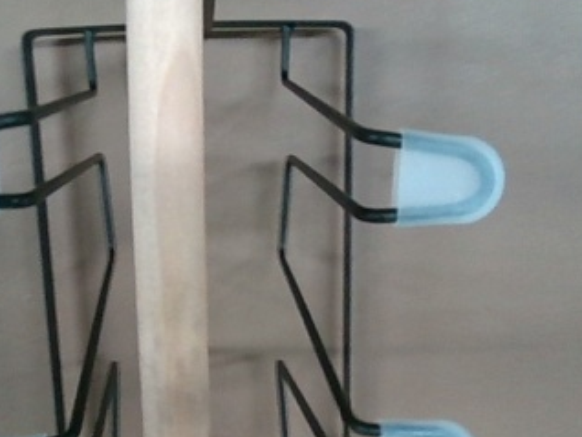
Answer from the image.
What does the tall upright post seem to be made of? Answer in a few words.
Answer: Light-coloured wood
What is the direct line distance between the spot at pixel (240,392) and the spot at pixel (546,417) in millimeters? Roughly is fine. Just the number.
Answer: 144
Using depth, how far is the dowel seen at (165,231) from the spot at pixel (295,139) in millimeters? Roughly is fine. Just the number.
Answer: 180
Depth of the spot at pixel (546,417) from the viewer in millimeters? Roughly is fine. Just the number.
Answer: 336
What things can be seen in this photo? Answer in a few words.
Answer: Black wire rack, pale upright post, light blue tip covers, plain wall or surface
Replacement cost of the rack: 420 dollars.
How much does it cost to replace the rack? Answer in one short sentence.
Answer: Replacing the rack costs 420 dollars.
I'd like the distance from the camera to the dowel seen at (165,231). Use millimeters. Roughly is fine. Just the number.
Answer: 131
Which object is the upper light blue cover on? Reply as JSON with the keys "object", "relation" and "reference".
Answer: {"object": "upper light blue cover", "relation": "on", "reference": "end of a black wire arm"}
